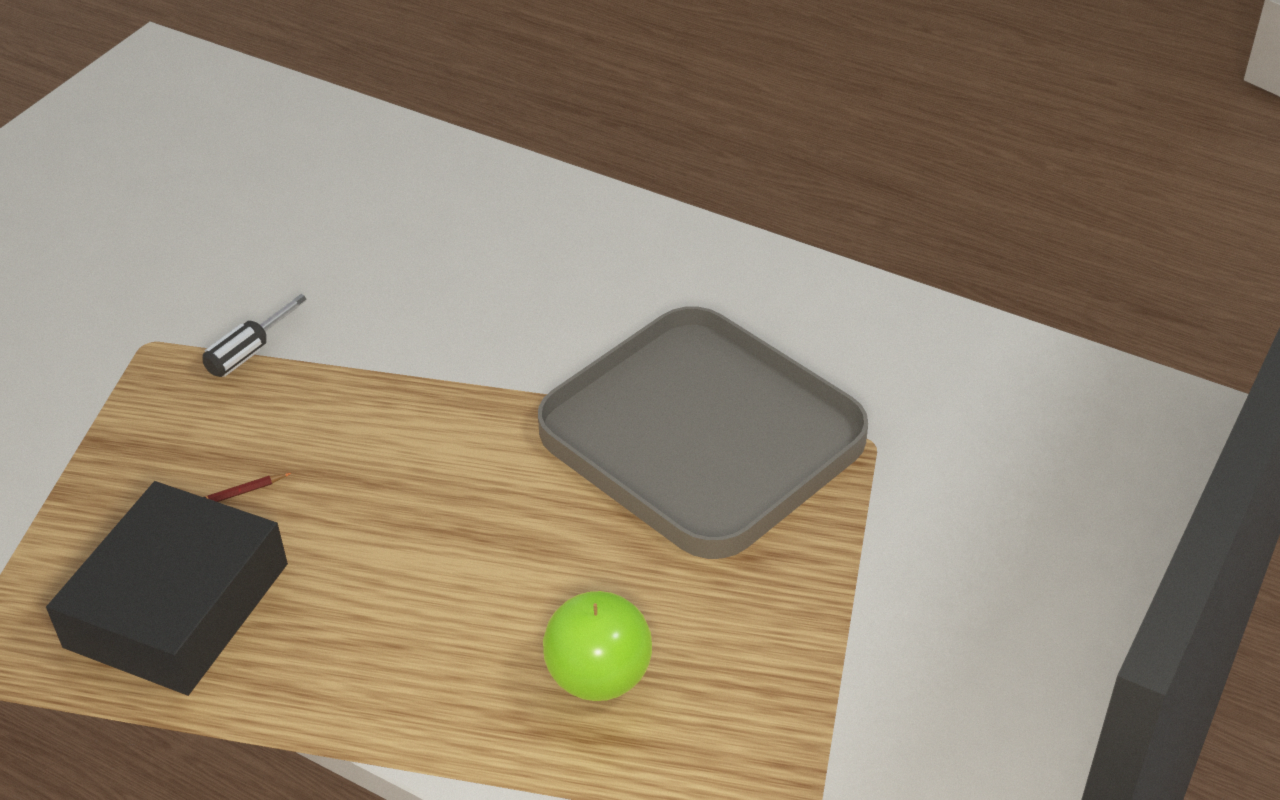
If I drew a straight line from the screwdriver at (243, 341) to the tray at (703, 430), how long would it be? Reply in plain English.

I'd say 0.39 metres.

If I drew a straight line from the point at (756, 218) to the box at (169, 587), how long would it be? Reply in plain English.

I'd say 1.55 metres.

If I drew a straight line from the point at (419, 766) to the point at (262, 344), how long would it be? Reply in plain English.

I'd say 0.44 metres.

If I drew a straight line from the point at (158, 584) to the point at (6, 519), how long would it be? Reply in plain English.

I'd say 0.19 metres.

